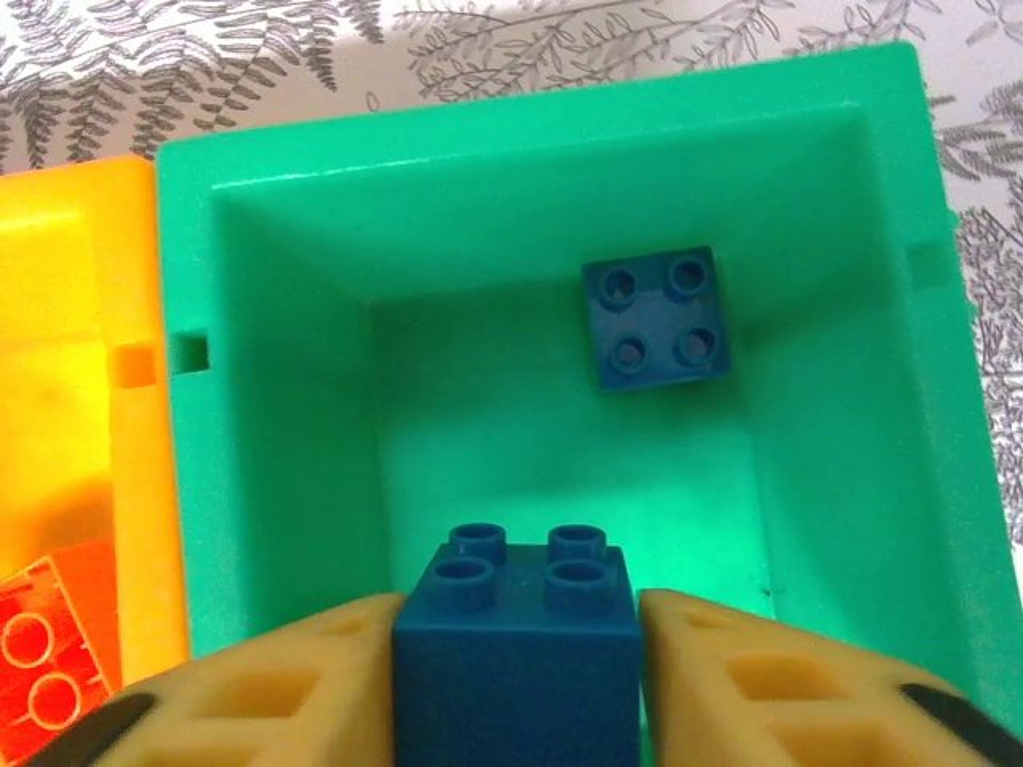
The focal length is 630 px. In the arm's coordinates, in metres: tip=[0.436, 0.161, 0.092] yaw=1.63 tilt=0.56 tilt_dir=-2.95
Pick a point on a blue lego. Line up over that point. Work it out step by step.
Blue lego: at (520, 663)
Going straight down, the gripper lands at: (524, 620)
Gap right in the picture ≈ 0.001 m
Gap up in the picture ≈ 0.000 m
Picture right, in the arm's axes = (cos(yaw), sin(yaw)) = (cos(1.63), sin(1.63)) = (-0.059, 0.998)
Picture up, in the arm's axes = (-sin(yaw), cos(yaw)) = (-0.998, -0.059)
Move = gap right × picture right + gap up × picture up = 0.001 × (-0.059, 0.998) + 0.000 × (-0.998, -0.059) = (0.000, 0.001) m
Goal = tip + move = (0.436, 0.161) + (0.000, 0.001) = (0.436, 0.162) m
Length of the move = √(0.000² + 0.001²) = 0.001 m
Lined up to begin with (within 0.02 m)? 0.001 < 0.02, so yes
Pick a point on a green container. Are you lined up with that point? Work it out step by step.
Green container: at (256, 321)
Going straight down, the gripper lands at: (524, 620)
Gap right in the picture ≈ -0.044 m
Gap up in the picture ≈ 0.049 m
Picture right, in the arm's axes = (cos(yaw), sin(yaw)) = (cos(1.63), sin(1.63)) = (-0.059, 0.998)
Picture up, in the arm's axes = (-sin(yaw), cos(yaw)) = (-0.998, -0.059)
Move = gap right × picture right + gap up × picture up = -0.044 × (-0.059, 0.998) + 0.049 × (-0.998, -0.059) = (-0.046, -0.047) m
Goal = tip + move = (0.436, 0.161) + (-0.046, -0.047) = (0.390, 0.114) m
Length of the move = √((-0.046)² + (-0.047)²) = 0.066 m
Lined up (within 0.02 m)? 0.066 ≥ 0.02, so no
